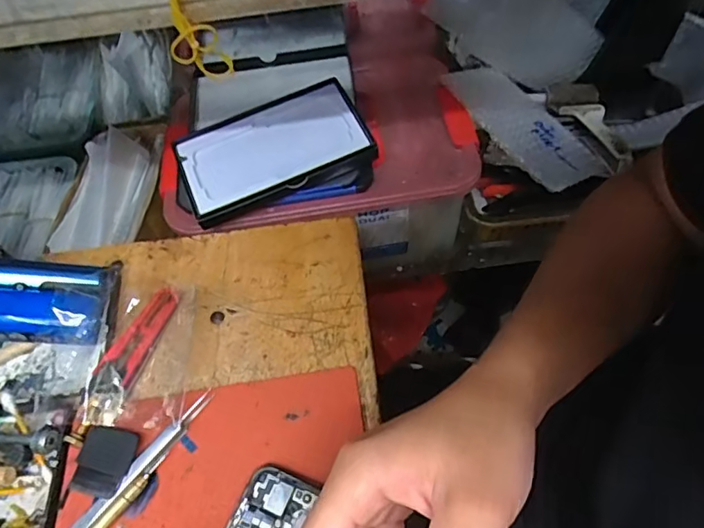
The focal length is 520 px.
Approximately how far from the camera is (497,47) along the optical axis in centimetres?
56.2

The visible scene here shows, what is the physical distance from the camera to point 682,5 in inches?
20.63

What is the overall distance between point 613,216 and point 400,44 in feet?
1.094

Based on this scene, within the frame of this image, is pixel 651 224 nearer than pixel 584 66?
Yes

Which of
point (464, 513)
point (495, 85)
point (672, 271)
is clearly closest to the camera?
point (464, 513)

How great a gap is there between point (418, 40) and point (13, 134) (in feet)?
1.669

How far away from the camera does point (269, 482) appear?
32.8cm

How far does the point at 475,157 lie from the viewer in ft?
1.660

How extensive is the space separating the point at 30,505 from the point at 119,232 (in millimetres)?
298

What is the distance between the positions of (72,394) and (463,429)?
0.292 meters

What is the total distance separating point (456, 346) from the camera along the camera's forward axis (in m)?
0.961

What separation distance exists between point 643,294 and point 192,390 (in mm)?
316

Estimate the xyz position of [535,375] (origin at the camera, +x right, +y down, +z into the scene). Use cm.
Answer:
(9.1, 5.5, 25.7)

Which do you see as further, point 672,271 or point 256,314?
point 256,314

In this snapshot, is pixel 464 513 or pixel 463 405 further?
pixel 463 405

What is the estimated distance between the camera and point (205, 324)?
1.332 feet

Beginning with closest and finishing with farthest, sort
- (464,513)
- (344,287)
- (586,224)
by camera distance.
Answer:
(464,513) < (586,224) < (344,287)

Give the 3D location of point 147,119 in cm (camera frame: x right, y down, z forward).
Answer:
(-25.3, -17.9, 64.5)

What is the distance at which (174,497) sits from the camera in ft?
1.103

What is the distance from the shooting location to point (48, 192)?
614 millimetres

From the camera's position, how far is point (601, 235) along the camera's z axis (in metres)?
0.360

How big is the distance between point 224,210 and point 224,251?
4.5 centimetres

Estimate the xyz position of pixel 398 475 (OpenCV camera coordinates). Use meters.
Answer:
(0.020, 0.090, 0.221)
